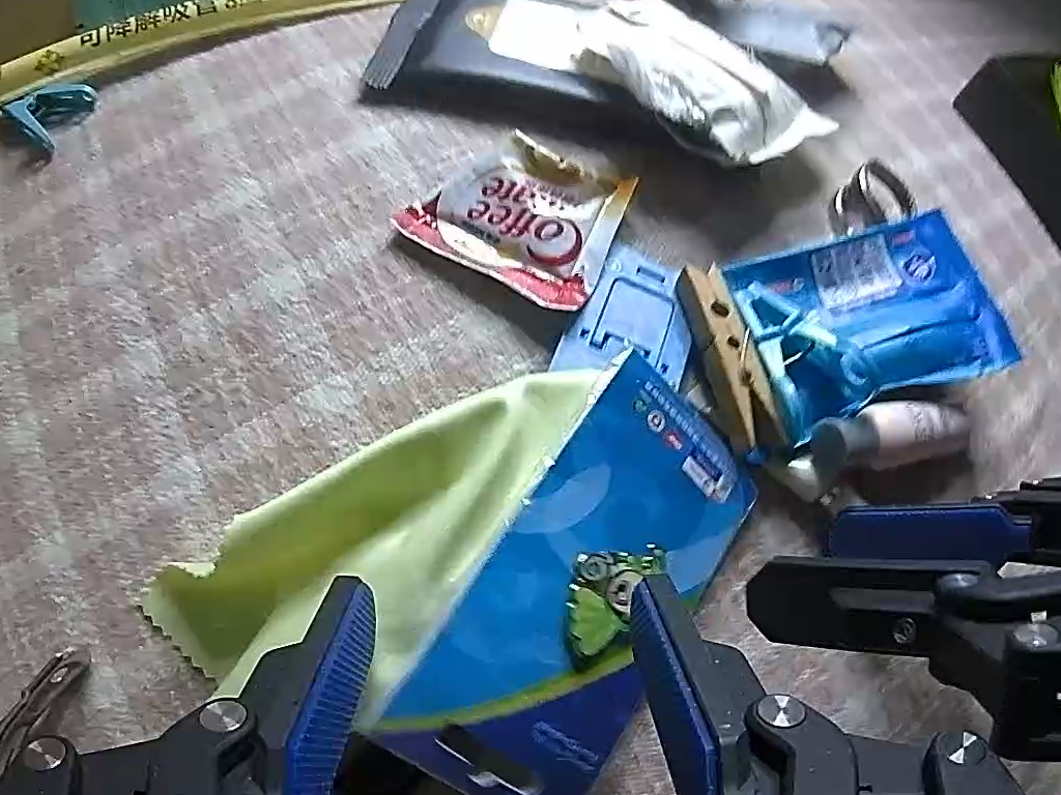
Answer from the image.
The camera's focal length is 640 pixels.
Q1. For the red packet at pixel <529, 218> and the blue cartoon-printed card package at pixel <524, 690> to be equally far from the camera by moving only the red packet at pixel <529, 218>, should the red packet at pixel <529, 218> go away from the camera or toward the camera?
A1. toward the camera

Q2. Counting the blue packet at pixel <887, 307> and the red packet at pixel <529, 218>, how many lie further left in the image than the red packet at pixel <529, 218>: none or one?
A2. none

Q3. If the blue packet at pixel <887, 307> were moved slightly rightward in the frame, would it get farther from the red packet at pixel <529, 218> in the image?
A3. yes

